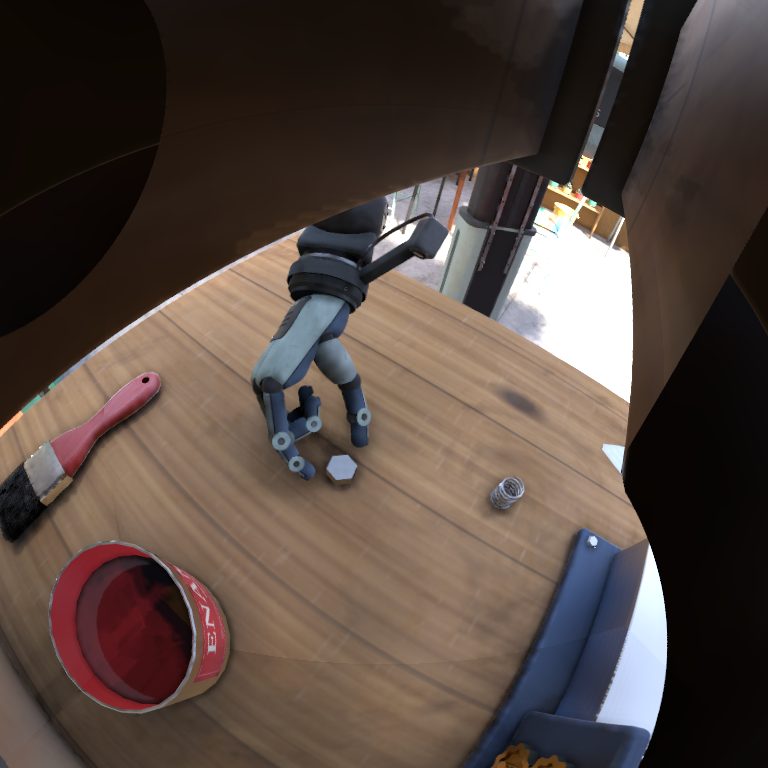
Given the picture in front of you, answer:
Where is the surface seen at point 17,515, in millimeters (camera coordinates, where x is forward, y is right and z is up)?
(174, -314, -113)

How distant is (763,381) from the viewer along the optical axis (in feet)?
0.087

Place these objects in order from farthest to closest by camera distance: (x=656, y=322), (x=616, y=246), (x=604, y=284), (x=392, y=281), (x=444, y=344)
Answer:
1. (x=616, y=246)
2. (x=604, y=284)
3. (x=392, y=281)
4. (x=444, y=344)
5. (x=656, y=322)

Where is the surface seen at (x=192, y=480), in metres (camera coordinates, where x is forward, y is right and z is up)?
(0.251, -0.154, -0.077)

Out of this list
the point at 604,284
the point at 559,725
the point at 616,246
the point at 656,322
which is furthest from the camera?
the point at 616,246

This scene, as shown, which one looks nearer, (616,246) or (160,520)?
(160,520)

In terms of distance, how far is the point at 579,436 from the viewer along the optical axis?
33.8 centimetres

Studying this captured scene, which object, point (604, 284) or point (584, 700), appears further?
point (604, 284)

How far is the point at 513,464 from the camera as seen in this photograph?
0.306 meters

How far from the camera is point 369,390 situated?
13.30 inches

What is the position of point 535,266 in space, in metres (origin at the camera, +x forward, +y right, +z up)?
(2.560, 1.205, 0.935)

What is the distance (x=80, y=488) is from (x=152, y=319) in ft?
0.713

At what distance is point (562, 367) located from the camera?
0.405m

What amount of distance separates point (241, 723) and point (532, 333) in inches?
83.29

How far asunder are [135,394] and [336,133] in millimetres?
340

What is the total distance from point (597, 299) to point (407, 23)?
301.4 centimetres

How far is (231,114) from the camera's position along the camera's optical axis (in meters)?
0.014

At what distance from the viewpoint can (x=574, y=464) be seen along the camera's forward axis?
12.36 inches

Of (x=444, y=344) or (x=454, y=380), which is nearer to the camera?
(x=454, y=380)

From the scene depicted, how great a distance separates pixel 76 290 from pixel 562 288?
9.361 feet

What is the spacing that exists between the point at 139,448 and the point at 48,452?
97 mm

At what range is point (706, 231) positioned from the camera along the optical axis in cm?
1.4

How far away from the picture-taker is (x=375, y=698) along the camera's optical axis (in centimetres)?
17.0
